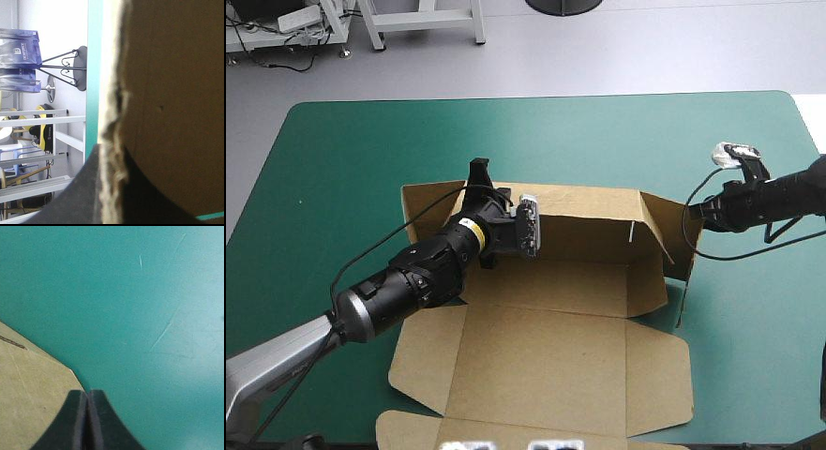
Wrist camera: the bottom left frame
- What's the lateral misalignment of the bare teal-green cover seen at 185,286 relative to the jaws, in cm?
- The side-to-side move that centers the gripper on the bare teal-green cover seen at 185,286 is 7.2 cm to the right.
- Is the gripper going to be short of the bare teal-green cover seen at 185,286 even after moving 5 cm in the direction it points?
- Yes.
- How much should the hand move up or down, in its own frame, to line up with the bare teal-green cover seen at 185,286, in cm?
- The up/down move of the end effector in its own frame that lines it up with the bare teal-green cover seen at 185,286 is 2.1 cm up.
